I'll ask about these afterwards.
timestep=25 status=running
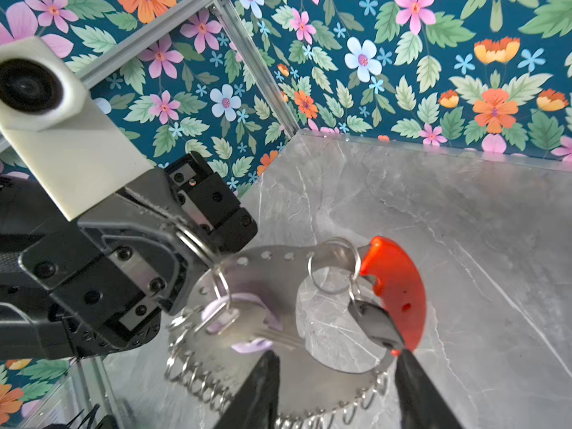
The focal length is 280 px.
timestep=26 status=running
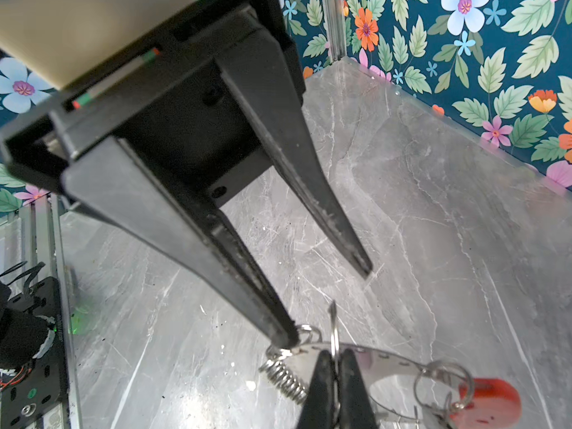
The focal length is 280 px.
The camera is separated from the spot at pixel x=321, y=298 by 39.7 centimetres.
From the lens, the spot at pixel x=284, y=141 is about 9.0 centimetres away.
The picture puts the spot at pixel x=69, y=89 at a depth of 9.7 centimetres.
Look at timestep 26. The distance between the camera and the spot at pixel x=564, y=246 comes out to 33.3 centimetres.
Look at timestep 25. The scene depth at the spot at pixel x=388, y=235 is 48.5 centimetres.
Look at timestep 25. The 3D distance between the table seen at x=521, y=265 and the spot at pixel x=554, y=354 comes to 10.8 centimetres.
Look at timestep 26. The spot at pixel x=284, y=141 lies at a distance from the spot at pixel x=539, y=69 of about 48.9 centimetres.
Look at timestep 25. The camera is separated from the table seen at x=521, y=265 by 34.0 centimetres.
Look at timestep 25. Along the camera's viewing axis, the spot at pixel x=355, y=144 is 69.0 centimetres out.
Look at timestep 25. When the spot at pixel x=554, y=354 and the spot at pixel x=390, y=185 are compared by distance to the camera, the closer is the spot at pixel x=554, y=354.
